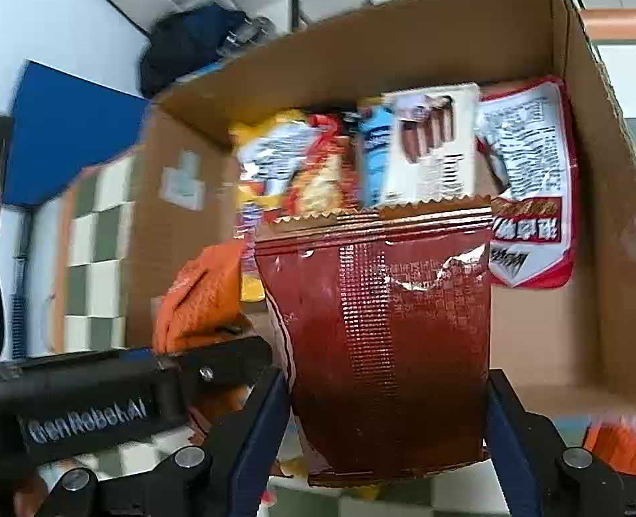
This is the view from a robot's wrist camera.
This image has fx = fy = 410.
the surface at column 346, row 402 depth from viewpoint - 4 in
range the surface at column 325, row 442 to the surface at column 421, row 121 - 9 in
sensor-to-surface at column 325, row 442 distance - 4 in
